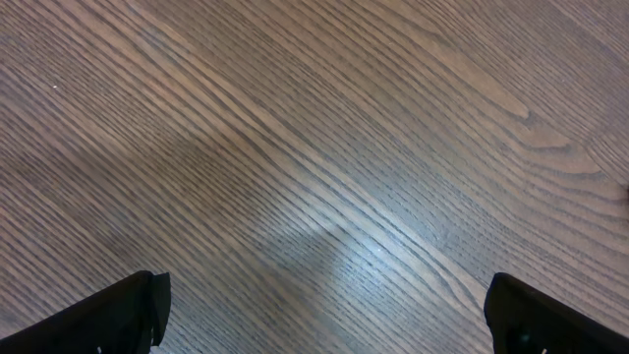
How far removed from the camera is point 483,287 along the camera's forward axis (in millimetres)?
197

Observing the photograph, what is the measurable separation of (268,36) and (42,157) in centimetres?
14.2

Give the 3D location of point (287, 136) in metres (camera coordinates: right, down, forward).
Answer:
(-0.017, -0.025, 0.191)

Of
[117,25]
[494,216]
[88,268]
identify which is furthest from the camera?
[494,216]

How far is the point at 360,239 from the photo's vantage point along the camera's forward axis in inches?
7.43

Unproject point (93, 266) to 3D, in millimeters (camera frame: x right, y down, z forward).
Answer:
(-115, 46, 163)

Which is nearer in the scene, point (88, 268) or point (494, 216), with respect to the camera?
point (88, 268)

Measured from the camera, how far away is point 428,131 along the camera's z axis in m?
0.21

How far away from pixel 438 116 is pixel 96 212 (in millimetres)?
211

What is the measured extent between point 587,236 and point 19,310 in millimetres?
338

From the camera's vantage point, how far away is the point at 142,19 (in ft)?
0.61

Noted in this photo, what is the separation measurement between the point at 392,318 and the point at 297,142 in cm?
11.7

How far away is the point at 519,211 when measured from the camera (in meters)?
0.21

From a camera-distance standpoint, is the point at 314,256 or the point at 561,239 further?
the point at 561,239

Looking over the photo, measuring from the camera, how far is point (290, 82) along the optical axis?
197mm

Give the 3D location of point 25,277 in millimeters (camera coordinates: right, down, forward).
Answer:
(-145, 50, 157)

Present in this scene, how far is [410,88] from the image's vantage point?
211 millimetres

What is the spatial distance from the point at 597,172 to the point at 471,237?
0.374 ft

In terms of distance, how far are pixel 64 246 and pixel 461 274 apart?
0.22 m

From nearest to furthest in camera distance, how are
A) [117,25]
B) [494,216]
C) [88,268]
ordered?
[88,268] → [117,25] → [494,216]

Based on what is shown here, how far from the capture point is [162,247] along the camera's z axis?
0.17 metres

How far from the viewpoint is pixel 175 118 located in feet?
0.59

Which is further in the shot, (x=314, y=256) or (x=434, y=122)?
(x=434, y=122)
